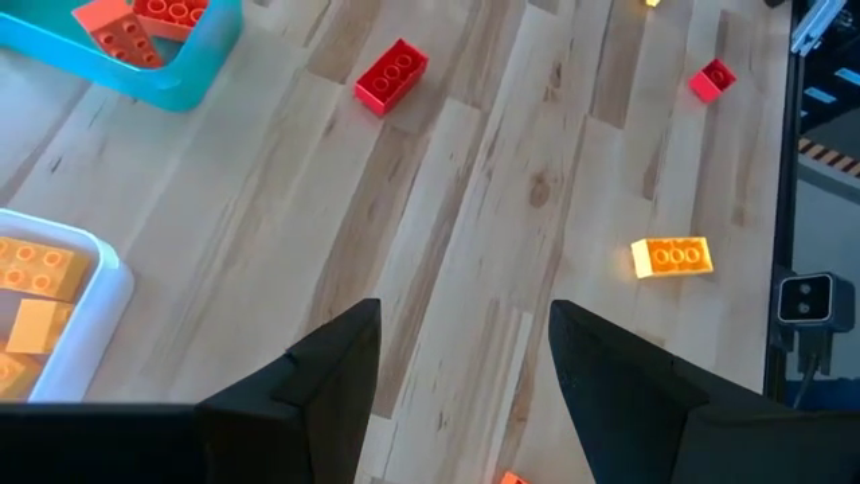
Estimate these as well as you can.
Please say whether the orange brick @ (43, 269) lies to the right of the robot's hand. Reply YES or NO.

NO

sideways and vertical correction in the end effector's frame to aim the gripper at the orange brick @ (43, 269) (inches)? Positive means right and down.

[-10.5, 2.2]

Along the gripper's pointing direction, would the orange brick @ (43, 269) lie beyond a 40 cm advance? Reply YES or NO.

NO

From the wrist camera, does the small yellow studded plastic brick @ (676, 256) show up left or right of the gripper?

right

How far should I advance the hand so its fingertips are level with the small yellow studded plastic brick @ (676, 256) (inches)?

10.4

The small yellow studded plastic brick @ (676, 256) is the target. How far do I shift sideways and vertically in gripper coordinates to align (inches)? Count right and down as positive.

[8.1, 3.3]

